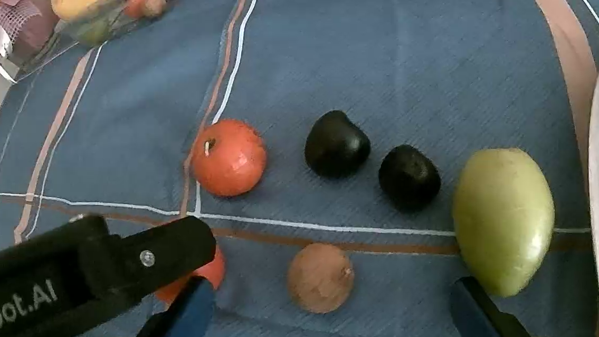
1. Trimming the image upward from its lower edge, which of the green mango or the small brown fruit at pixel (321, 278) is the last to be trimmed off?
the green mango
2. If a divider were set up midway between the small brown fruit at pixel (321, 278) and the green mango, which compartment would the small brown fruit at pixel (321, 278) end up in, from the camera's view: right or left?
left
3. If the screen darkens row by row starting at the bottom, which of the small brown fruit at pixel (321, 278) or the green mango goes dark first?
the small brown fruit
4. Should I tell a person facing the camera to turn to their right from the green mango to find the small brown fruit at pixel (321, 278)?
yes
